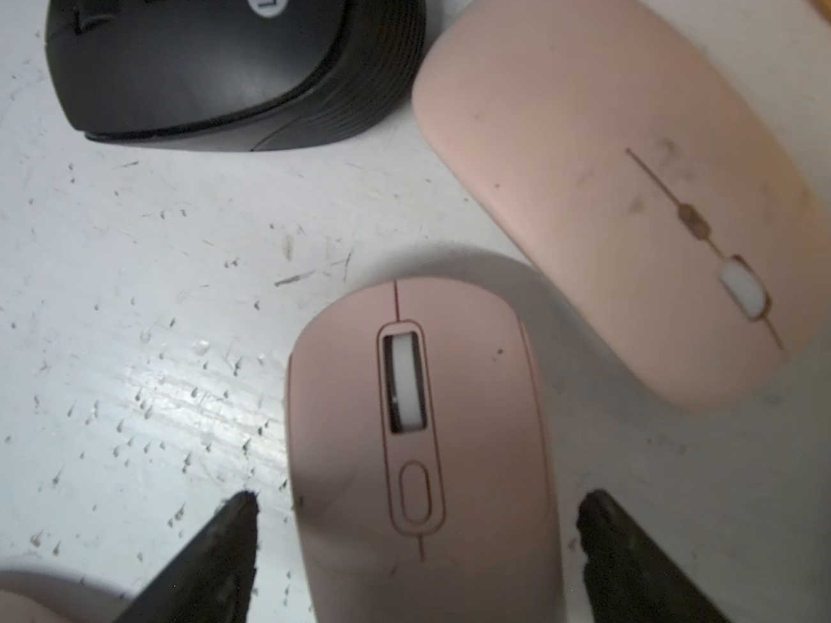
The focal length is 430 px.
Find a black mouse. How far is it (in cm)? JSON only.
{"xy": [234, 22], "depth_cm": 9.3}
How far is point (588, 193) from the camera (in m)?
0.09
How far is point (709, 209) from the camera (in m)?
0.09
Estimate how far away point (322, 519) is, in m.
0.09
